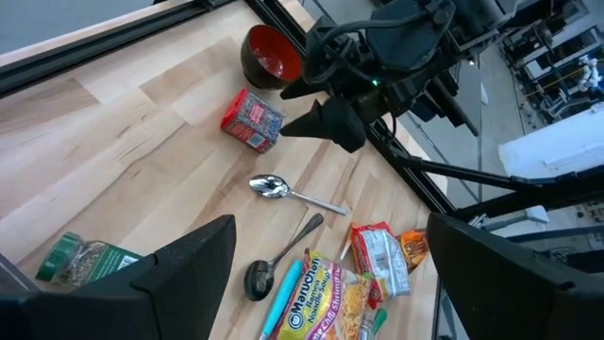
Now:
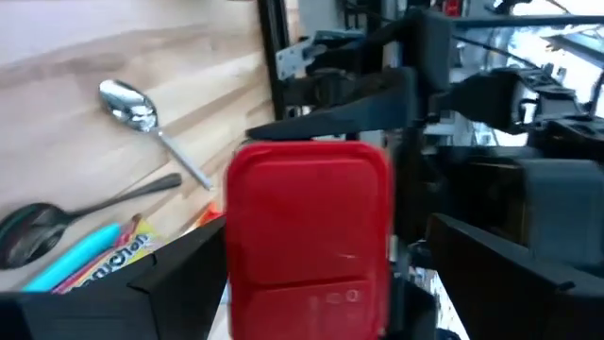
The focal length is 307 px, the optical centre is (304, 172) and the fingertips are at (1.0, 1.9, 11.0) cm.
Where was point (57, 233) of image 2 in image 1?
[271, 275]
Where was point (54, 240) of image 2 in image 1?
[271, 280]
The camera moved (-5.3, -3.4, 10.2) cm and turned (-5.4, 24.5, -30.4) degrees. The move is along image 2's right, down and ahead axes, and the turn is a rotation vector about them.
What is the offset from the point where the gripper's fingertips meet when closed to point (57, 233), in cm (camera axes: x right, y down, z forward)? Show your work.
In image 1: (271, 275)
Lens distortion: small
With the camera's turn undone = (271, 275) rotated by (5.4, -24.5, 30.4) degrees = (80, 187)
Shift in y = 187 − 233 = -46 px
Pixels from centre = 187 − 172 = 15 px
Depth = (focal length × move down − pixels from centre × move ahead) / shift = (307 × (-3.4) − 15 × 10.2) / (-46) = (-1043.8 − 153) / (-46) = -1196.8 / (-46) = 26.0 cm
Right of the camera ≈ -21.3 cm
Down from the camera ≈ 5.2 cm
Offset = (right, down, depth) − fingertips = (-21.3, 5.2, 26.0) − (1.0, 1.9, 11.0) = (-22.3, 3.3, 15.0) cm
Between the fingers? no
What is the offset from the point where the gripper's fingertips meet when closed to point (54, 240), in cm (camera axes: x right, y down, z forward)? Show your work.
In image 1: (271, 280)
Lens distortion: small
With the camera's turn undone = (271, 280) rotated by (5.4, -24.5, 30.4) degrees = (77, 192)
Shift in y = 192 − 240 = -48 px
Pixels from centre = 192 − 172 = 20 px
Depth = (focal length × move down − pixels from centre × move ahead) / shift = (307 × (-3.4) − 20 × 10.2) / (-48) = (-1043.8 − 204) / (-48) = -1247.8 / (-48) = 26.0 cm
Right of the camera ≈ -21.6 cm
Down from the camera ≈ 5.8 cm
Offset = (right, down, depth) − fingertips = (-21.6, 5.8, 26.0) − (1.0, 1.9, 11.0) = (-22.6, 3.9, 15.0) cm
Between the fingers? no
